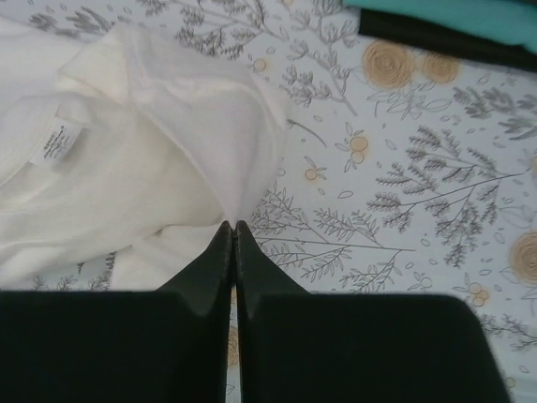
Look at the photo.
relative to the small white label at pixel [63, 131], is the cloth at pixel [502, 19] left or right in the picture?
right
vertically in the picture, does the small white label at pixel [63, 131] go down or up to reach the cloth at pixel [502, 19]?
up
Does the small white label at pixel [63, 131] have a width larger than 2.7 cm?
no
